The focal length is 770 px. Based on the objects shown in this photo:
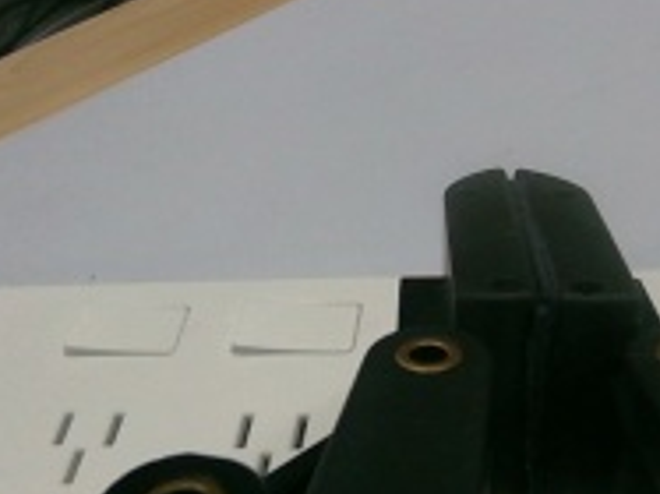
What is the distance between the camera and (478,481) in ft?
0.19

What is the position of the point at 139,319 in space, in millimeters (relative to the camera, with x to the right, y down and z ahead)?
(-46, 18, 197)

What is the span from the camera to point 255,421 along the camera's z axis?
0.556 feet

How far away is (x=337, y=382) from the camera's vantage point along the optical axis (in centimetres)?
17.0

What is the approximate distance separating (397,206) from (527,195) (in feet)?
0.44

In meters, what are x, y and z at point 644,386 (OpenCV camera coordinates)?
(0.030, 0.013, 0.069)

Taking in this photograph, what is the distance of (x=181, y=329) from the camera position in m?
0.19

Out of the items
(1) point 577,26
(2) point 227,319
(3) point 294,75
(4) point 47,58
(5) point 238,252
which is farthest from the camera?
(4) point 47,58

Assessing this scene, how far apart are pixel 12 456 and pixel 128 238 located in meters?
0.09

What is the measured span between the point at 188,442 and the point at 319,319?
3.9cm

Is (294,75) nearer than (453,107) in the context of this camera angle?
No

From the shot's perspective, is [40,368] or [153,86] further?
[153,86]

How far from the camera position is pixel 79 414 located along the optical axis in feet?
0.61

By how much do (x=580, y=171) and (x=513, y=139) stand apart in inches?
1.05

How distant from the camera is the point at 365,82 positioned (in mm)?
283

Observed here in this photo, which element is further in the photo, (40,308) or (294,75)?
(294,75)

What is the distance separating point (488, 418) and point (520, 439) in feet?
0.06

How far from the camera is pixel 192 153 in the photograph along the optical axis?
11.10 inches

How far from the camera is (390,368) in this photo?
74 mm

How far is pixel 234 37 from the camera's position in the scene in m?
0.33

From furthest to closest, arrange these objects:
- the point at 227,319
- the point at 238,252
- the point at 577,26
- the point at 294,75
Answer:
the point at 294,75, the point at 577,26, the point at 238,252, the point at 227,319

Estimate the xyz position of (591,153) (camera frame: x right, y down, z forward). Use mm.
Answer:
(81, -29, 229)
